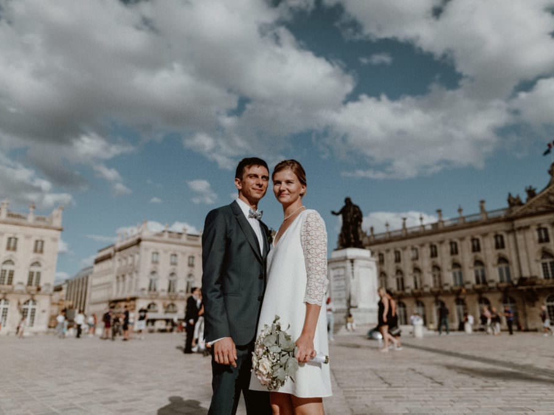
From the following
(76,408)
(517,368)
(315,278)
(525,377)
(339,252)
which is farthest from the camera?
(339,252)

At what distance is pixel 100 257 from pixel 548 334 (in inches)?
2582

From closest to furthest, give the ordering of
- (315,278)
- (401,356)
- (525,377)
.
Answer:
(315,278), (525,377), (401,356)

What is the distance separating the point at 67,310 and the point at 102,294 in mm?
39500

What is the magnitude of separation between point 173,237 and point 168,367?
49281 mm

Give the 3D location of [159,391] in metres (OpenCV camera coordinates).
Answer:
(-1.66, 2.61, 5.35)

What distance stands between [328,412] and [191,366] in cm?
544

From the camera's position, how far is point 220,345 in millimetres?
2319

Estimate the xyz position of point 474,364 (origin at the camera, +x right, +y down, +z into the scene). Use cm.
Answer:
(431, 343, 822)

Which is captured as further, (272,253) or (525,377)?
(525,377)

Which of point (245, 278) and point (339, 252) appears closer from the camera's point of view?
point (245, 278)

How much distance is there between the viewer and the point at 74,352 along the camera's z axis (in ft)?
40.4

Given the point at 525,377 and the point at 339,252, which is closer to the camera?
the point at 525,377

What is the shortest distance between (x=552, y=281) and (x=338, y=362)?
41981 millimetres

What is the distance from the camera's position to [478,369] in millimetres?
7411

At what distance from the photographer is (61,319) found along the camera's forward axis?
24.3 metres

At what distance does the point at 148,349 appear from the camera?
45.4 ft

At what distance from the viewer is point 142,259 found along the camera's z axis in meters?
52.0

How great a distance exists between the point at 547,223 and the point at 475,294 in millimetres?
11420

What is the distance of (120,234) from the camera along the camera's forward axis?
62.1 meters

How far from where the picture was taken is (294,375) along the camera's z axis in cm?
219

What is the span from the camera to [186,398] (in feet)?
16.1

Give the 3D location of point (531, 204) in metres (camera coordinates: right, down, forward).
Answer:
(29.12, -0.32, 43.12)
